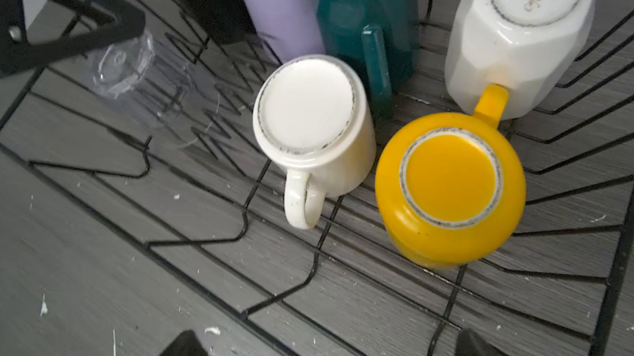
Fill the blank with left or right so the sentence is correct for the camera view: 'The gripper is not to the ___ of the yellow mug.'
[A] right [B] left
A
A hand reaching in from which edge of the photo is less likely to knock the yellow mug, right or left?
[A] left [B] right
A
